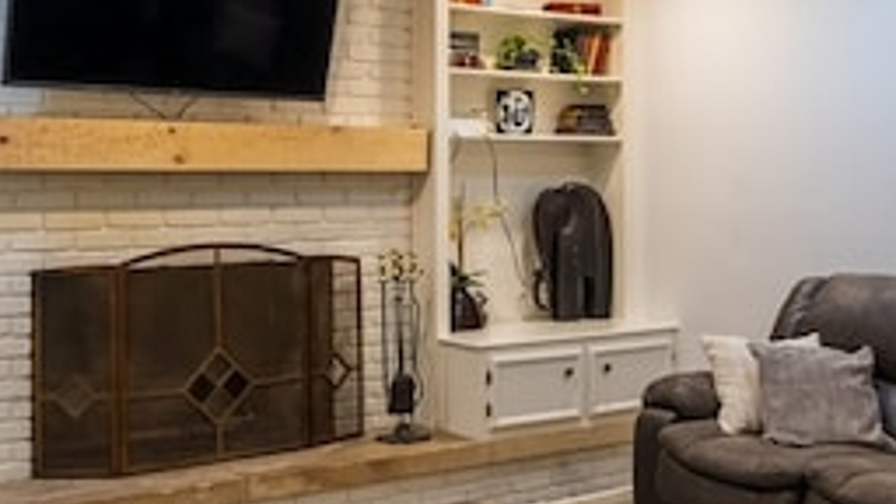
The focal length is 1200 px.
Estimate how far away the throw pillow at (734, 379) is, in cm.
400.8
